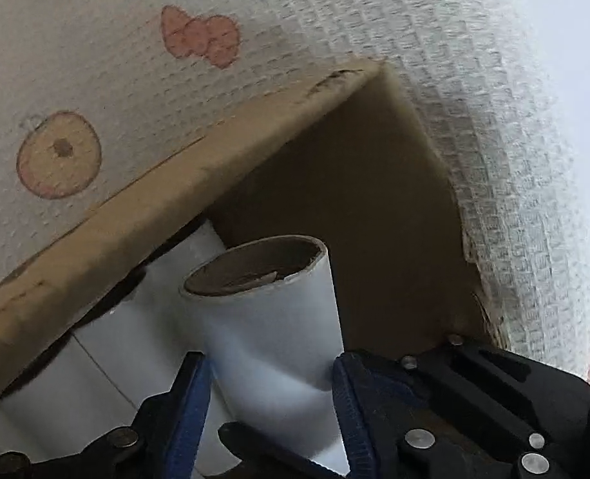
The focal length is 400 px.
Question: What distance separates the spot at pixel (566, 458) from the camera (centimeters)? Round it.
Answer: Approximately 8 cm.

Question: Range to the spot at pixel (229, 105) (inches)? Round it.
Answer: The spot at pixel (229, 105) sits about 8 in away.

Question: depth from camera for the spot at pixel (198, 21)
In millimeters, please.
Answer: Approximately 185 mm.

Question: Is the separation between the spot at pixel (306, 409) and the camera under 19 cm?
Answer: Yes.

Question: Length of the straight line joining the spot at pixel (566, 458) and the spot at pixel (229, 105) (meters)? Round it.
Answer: Close to 0.22 m.

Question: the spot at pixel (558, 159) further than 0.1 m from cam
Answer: Yes.

